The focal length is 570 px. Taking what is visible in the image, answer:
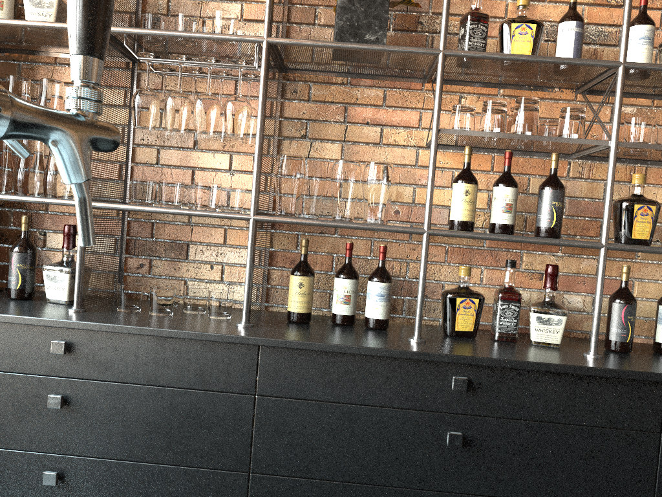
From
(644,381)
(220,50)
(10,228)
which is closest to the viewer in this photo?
(644,381)

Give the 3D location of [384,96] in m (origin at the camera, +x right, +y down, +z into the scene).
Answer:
(0.21, -0.59, 2.21)

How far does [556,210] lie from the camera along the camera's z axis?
1.94 m

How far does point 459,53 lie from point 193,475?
5.12 feet

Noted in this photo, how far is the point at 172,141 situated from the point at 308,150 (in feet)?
1.73

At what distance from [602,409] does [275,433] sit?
99 centimetres

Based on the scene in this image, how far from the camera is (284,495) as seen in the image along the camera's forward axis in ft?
5.80

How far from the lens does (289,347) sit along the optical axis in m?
1.71

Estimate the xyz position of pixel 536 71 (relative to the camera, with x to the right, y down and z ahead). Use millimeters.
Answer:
(706, -607, 1967)

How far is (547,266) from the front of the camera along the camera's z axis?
197 centimetres

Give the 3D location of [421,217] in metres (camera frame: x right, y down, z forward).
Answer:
(0.35, -0.12, 2.20)

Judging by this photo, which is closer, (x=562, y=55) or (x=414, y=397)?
(x=414, y=397)

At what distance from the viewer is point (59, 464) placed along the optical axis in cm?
179

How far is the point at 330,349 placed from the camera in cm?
171

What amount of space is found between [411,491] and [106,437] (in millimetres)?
956

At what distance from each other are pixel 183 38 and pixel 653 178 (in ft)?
5.85

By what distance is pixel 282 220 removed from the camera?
1.85 m

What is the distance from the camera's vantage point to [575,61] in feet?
5.89

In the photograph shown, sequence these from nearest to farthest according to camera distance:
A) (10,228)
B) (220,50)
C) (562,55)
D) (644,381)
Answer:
(644,381) < (562,55) < (220,50) < (10,228)

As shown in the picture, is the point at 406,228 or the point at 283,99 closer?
the point at 406,228

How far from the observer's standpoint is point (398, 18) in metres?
2.17

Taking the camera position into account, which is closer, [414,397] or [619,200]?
[414,397]

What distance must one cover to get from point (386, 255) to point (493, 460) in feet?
2.70
